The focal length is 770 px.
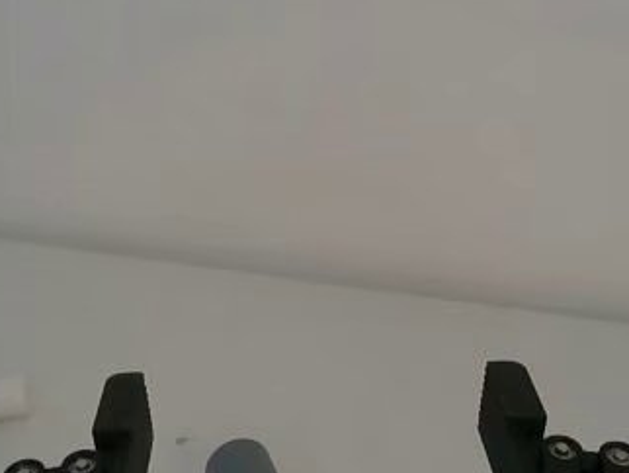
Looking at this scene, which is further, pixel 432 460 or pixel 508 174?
pixel 508 174

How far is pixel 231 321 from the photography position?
0.414 metres

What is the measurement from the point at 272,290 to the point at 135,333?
85mm

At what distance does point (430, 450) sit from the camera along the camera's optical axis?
339 millimetres

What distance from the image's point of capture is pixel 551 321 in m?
0.432

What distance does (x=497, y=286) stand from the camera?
1.454ft

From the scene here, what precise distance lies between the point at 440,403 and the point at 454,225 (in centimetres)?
10.9

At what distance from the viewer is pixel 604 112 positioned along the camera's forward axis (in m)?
0.389

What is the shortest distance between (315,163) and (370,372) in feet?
0.399

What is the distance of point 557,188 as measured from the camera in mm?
411

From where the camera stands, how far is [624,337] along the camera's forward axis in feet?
1.388

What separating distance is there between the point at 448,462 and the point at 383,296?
0.129 meters

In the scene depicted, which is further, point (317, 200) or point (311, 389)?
point (317, 200)

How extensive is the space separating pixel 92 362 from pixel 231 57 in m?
0.174

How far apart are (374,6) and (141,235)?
0.198 meters

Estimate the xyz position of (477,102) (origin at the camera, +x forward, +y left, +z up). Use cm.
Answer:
(39.9, -8.2, 6.7)

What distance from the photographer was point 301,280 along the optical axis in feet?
1.485

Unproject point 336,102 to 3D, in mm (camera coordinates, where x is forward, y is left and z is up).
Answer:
(412, -12, 70)

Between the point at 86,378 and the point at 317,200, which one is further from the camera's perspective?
the point at 317,200

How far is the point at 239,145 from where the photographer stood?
0.435 m

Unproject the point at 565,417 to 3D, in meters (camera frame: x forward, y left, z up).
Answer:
(0.363, -0.120, -0.086)
